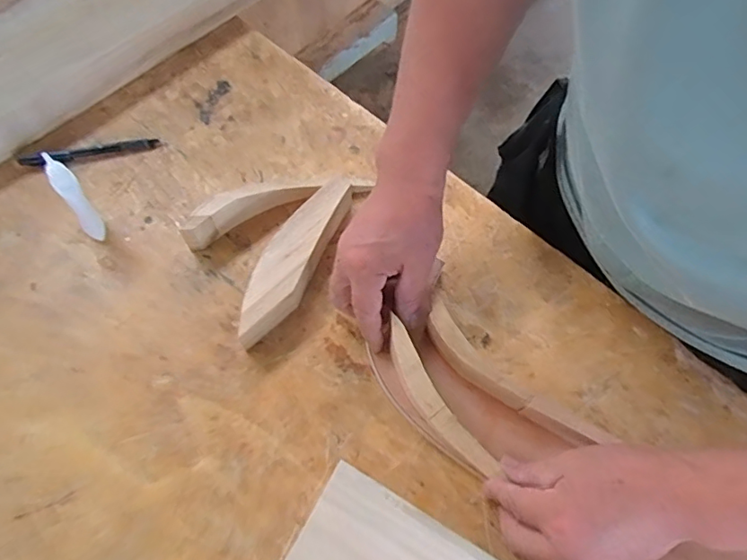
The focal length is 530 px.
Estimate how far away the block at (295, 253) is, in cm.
50.0
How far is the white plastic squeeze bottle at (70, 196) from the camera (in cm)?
48.0
